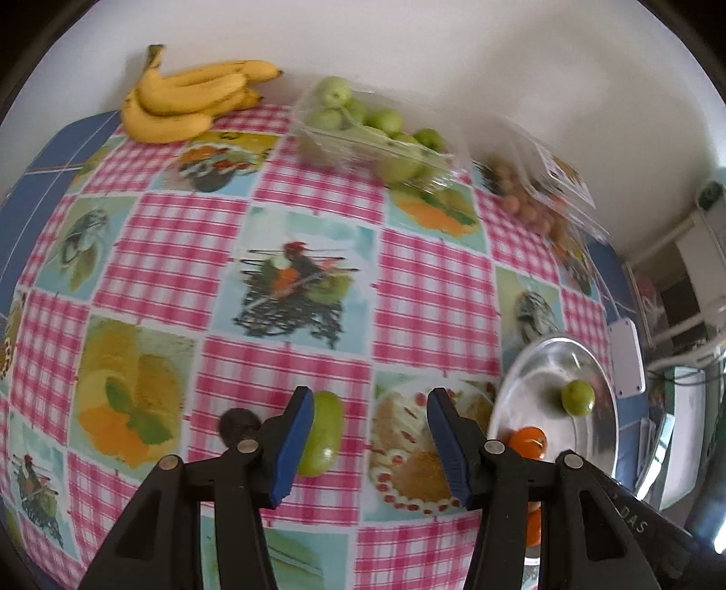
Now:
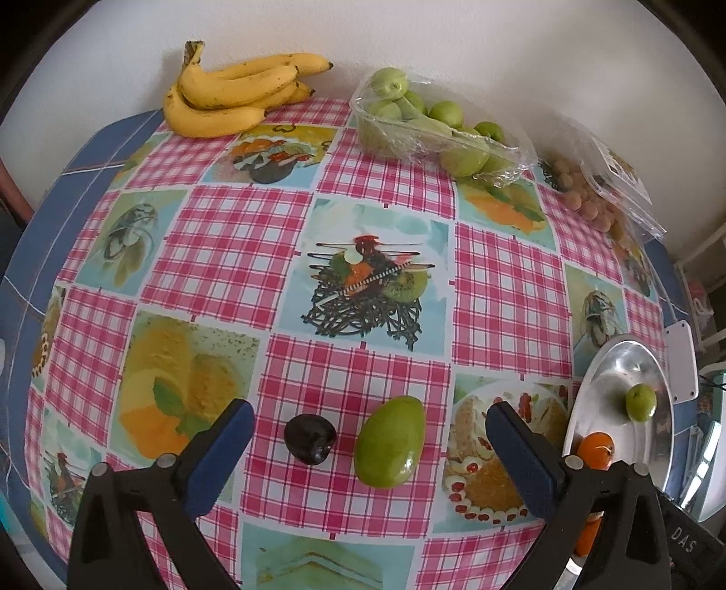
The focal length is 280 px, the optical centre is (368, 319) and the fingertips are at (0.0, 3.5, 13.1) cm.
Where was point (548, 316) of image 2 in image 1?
[475, 316]
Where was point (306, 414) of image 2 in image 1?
[236, 408]
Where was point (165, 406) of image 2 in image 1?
[117, 404]
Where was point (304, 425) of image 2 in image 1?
[235, 419]
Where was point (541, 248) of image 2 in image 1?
[470, 250]
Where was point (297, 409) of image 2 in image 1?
[229, 404]
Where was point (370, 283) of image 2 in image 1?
[296, 287]
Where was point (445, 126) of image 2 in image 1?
[381, 135]
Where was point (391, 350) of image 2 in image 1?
[314, 349]
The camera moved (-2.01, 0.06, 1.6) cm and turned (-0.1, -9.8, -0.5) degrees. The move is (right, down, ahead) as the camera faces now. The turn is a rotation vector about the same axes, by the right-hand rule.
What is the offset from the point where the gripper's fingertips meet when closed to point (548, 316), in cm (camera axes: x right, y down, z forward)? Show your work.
Match in image 1: (475, 316)
Lens distortion: too large to triangulate
Estimated depth ~ 21.0 cm
Right of the camera ~ 15.9 cm
Down from the camera ~ -0.3 cm
Offset = (right, down, depth) - fingertips = (15.9, -0.3, 21.0) - (0.0, 3.5, 13.1) = (15.9, -3.8, 7.9) cm
Between the fingers? no
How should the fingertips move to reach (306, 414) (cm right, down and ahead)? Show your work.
Match in image 1: (236, 408)
Lens distortion: too large to triangulate
Estimated depth ~ 15.0 cm
Right of the camera ~ -3.5 cm
Down from the camera ~ 5.4 cm
Offset = (right, down, depth) - fingertips = (-3.5, 5.4, 15.0) - (0.0, 3.5, 13.1) = (-3.5, 1.9, 1.9) cm
Between the fingers? no
